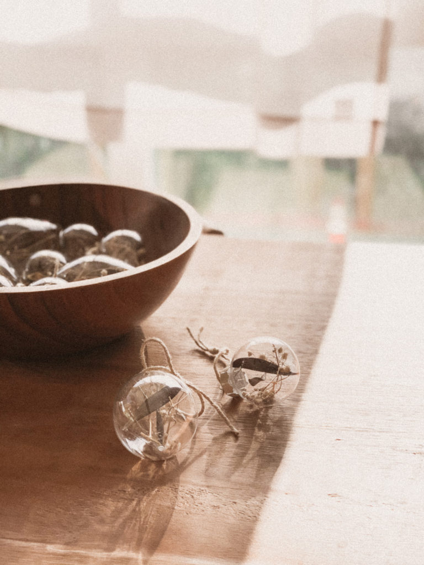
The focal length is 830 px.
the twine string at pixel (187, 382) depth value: 60 centimeters
